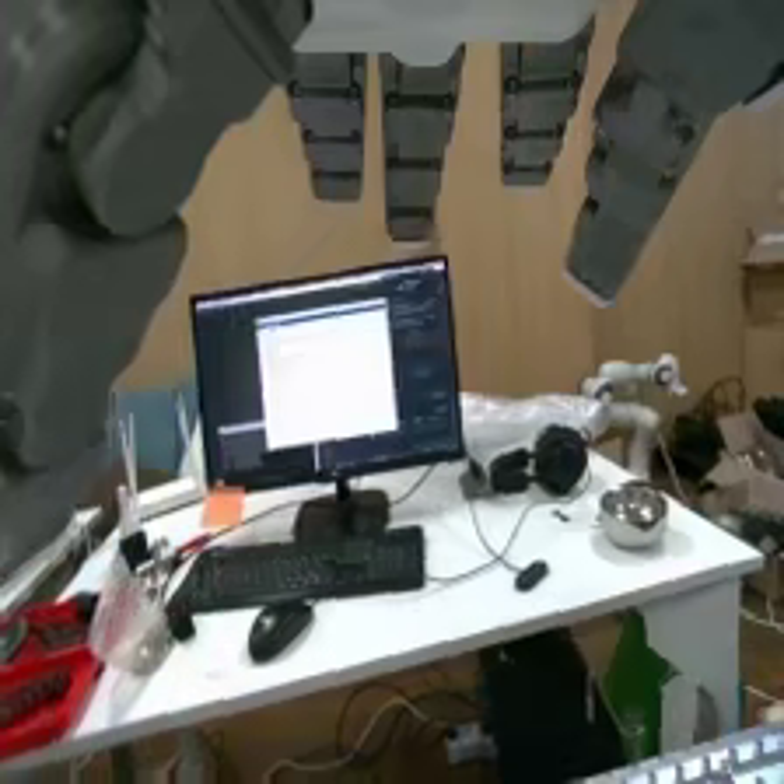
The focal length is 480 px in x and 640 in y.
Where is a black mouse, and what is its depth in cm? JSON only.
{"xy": [281, 631], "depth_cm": 69.9}
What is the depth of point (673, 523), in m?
0.859
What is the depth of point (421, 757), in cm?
144.3
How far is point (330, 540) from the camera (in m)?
0.935
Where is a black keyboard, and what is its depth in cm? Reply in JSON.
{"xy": [306, 568], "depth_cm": 85.7}
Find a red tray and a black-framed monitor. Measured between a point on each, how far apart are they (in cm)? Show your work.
Red tray: at (54, 691), depth ≈ 64.0 cm
Black-framed monitor: at (334, 376), depth ≈ 101.0 cm
Gap in the image plane ≈ 46.4 cm
Depth gap = 101.0 − 64.0 = 37.0 cm
Total distance = √(gap in the image plane² + depth gap²) = √(46.4² + 37.0²) = 59.3 cm
